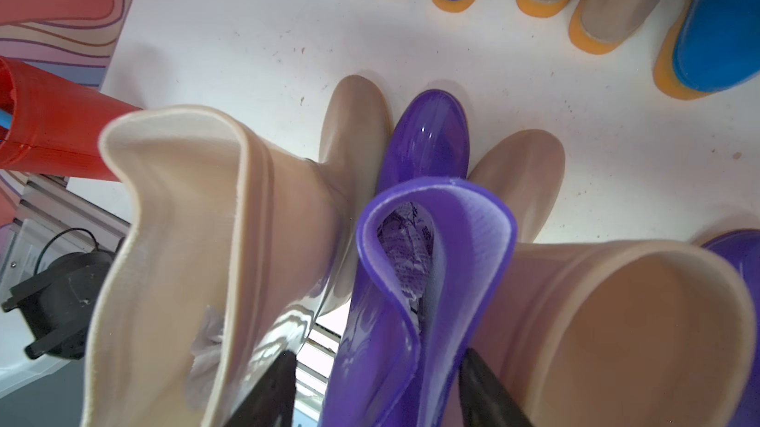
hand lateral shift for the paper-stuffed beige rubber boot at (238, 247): 50 mm to the left
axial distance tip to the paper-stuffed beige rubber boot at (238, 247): 26 mm
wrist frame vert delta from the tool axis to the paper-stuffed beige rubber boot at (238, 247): 22 mm up
